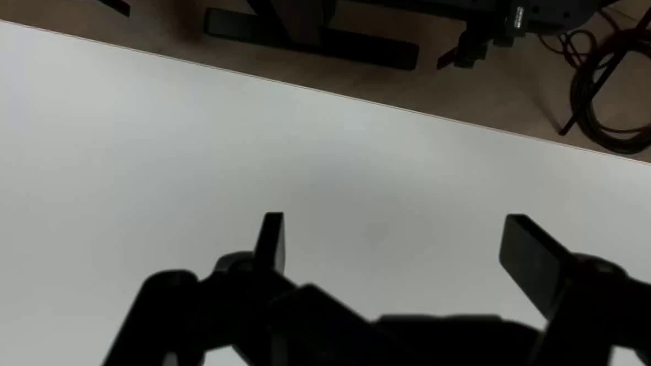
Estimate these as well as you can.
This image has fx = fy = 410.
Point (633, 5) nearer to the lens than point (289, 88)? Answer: No
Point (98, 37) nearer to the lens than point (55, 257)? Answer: No
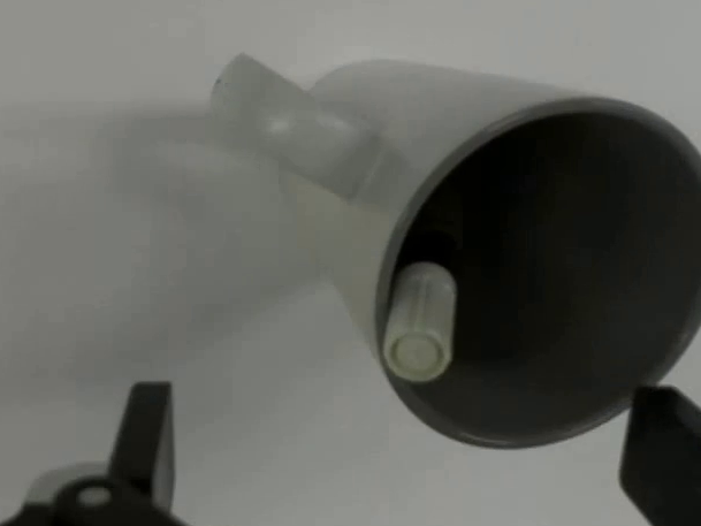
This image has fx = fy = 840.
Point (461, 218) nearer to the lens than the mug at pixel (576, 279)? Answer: No
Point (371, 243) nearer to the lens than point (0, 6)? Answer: Yes
